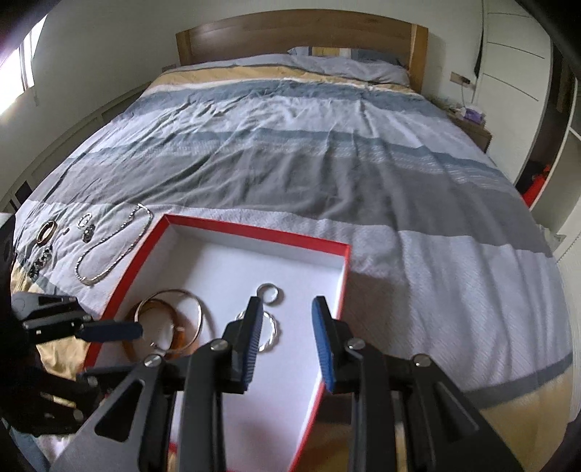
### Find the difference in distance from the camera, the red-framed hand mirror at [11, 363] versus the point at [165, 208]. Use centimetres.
I can't see the red-framed hand mirror here.

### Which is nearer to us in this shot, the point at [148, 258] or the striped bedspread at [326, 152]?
That's the point at [148, 258].

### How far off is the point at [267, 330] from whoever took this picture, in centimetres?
I'd estimate 18.1 cm.

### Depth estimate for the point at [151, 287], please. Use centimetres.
Depth: 20.7 cm.

